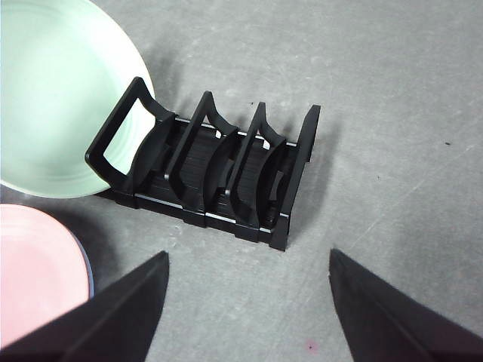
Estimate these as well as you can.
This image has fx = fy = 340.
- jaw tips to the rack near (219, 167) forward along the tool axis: 23cm.
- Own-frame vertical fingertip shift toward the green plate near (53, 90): Up.
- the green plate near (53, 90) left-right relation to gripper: Left.
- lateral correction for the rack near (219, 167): Left.
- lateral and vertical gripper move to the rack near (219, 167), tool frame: 3cm to the left, then 4cm down.
